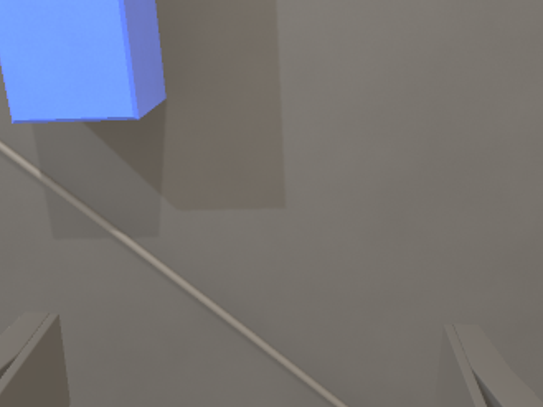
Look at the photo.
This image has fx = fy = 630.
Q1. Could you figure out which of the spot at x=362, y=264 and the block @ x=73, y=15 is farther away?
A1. The more distant is the spot at x=362, y=264.

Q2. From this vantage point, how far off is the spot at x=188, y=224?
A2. The depth is 24.3 centimetres.

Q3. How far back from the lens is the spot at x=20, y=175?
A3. I'd say 24.1 centimetres.

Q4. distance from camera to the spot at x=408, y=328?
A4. Its depth is about 25.2 centimetres.

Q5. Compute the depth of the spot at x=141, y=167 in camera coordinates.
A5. Close to 23.7 centimetres.

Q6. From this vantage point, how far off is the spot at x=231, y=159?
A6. It's about 23.3 centimetres away.

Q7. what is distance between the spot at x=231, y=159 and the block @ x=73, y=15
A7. Estimated: 7.6 centimetres.

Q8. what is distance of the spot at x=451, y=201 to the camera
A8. Estimated at 23.2 centimetres.

